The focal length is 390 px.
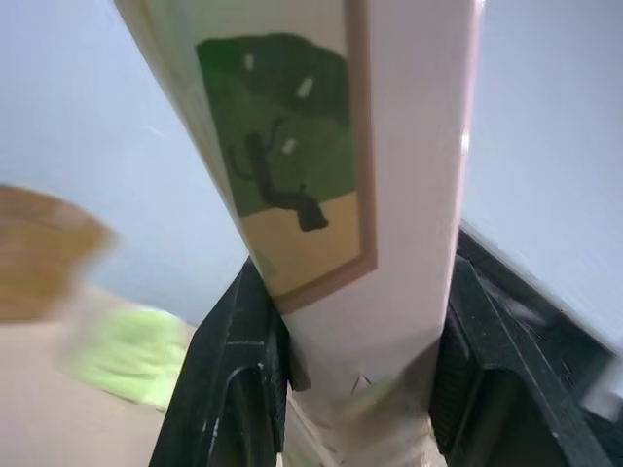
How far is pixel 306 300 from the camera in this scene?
6.0 cm

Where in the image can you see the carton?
[369,195]

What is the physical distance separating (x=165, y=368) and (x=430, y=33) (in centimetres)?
48.3

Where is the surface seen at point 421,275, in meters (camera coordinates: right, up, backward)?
(0.016, -0.006, -0.057)

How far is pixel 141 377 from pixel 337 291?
0.46 metres

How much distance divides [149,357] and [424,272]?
1.546 feet

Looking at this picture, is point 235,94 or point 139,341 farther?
point 139,341

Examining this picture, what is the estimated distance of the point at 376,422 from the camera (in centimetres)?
7.3

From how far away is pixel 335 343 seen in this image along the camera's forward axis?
0.207 feet

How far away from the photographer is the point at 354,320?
60 mm

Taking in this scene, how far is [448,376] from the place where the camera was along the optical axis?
0.06m

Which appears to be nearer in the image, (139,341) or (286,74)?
(286,74)

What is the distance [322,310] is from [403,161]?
2.8 centimetres

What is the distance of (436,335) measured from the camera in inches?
2.44

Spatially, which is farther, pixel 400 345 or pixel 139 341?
pixel 139 341

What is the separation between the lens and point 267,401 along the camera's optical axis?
61 mm

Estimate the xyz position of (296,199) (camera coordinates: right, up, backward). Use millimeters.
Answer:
(-3, 6, -66)

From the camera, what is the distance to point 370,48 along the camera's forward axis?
54 mm
